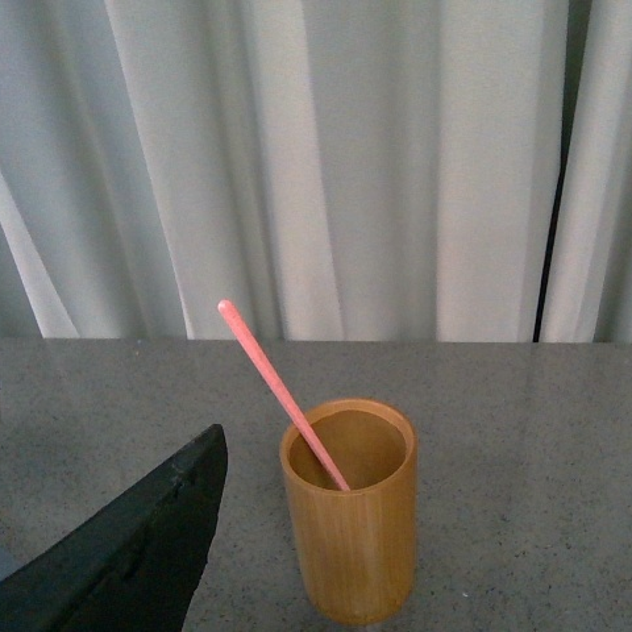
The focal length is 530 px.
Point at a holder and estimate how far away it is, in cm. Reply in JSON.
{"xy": [348, 512], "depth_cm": 28.2}
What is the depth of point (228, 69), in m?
0.527
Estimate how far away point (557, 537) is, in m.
0.397
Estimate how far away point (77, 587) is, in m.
0.062
